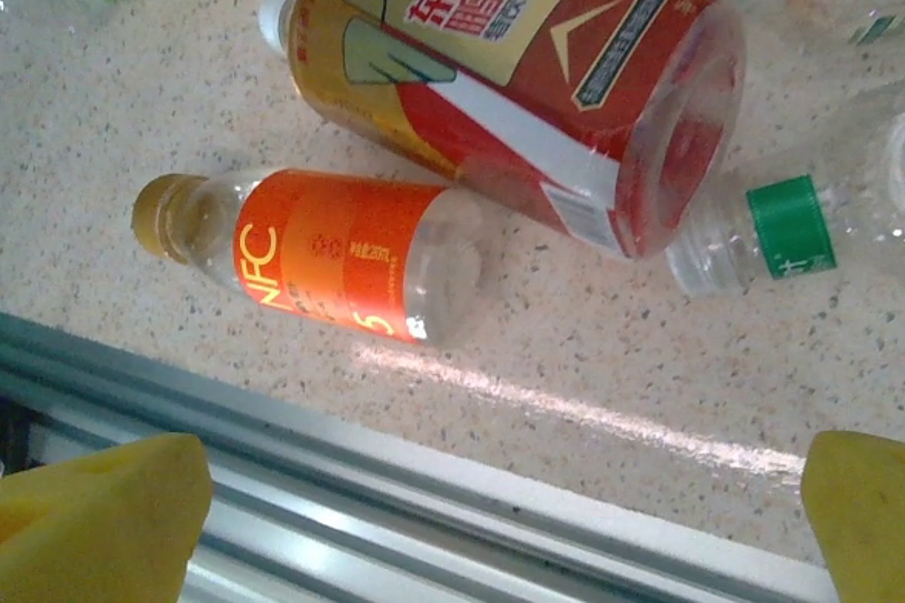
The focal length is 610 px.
Operator: Suppose the orange bottle at (325, 257) stays put and the gripper edges right from the camera's view. Does the gap between them shrink?
Robot: no
Operator: Picture this frame reflected across its horizontal center line. On which side of the red-and-gold bottle at (524, 96), right or left, does the orange bottle at (325, 257) land?
Robot: left
Operator: Sorting by position in the frame with the highest in the image listed first, which of the orange bottle at (325, 257) or the red-and-gold bottle at (524, 96) comes first?
Robot: the red-and-gold bottle
